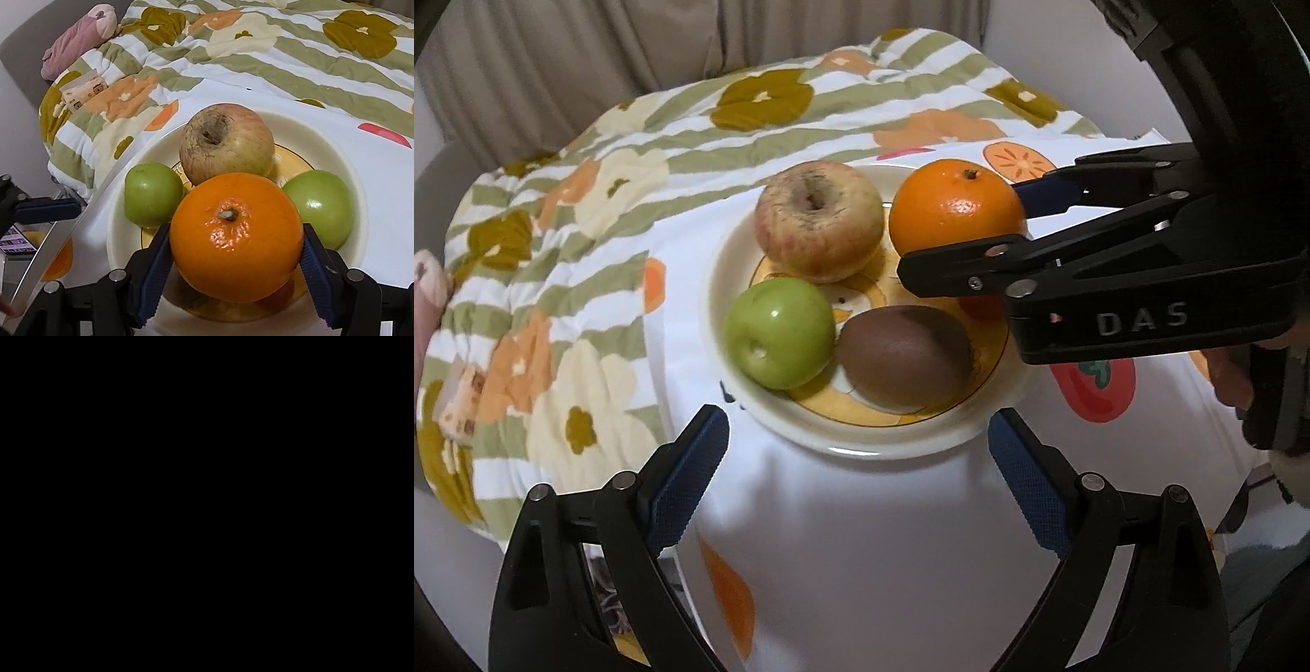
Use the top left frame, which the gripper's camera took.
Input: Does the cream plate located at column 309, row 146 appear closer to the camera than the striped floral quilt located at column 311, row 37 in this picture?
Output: Yes.
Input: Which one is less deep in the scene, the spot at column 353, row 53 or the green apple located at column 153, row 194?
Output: The green apple located at column 153, row 194.
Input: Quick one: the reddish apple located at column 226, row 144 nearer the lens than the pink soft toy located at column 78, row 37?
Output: Yes.
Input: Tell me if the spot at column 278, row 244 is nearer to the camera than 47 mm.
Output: No.
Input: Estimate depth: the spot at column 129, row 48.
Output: 76.6 cm.
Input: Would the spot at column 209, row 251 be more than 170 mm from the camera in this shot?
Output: No.
